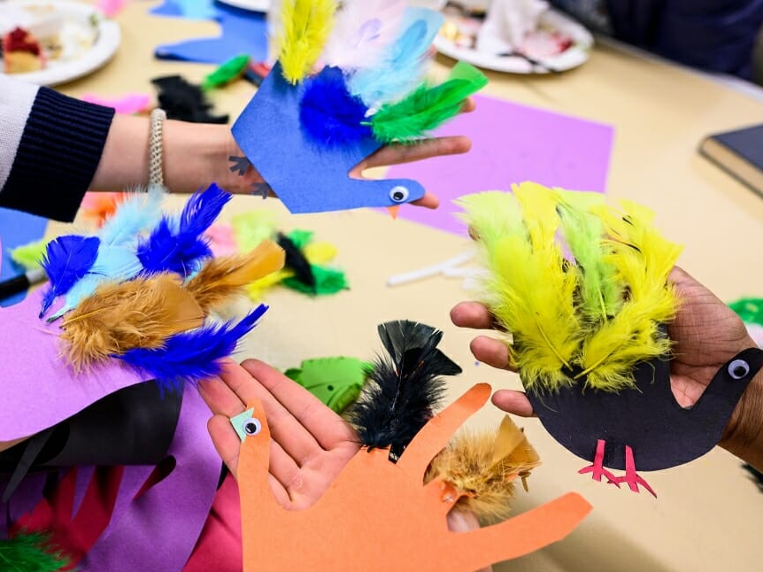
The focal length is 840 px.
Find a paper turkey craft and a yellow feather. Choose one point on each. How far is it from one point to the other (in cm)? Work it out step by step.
Paper turkey craft: at (91, 318), depth ≈ 43.8 cm
Yellow feather: at (529, 281), depth ≈ 43.7 cm
Offset across the image ≈ 22.8 cm
Depth offset = 43.8 - 43.7 = 0.1 cm
Straight-line distance = sqrt(offset across the image^2 + depth offset^2) = sqrt(22.8^2 + 0.1^2) = 22.8 cm
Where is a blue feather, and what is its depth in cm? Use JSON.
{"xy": [191, 351], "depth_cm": 44.6}
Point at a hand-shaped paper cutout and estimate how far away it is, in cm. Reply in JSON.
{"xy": [378, 525], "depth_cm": 41.2}
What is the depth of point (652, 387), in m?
0.45
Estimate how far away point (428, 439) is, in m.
0.43
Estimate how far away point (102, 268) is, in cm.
45.6
